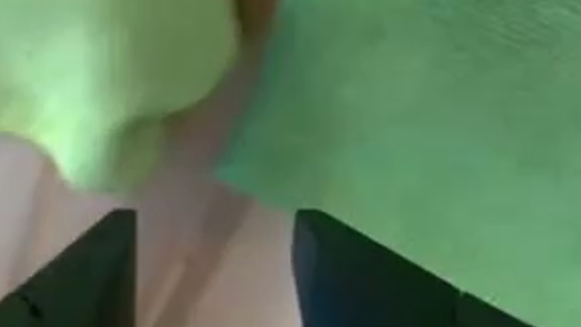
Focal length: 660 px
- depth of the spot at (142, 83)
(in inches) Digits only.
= 6
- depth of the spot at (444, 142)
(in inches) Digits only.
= 7
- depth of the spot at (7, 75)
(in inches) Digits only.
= 8
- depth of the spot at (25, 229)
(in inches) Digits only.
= 9
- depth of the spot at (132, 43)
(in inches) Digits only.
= 6
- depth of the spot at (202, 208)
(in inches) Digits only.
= 8
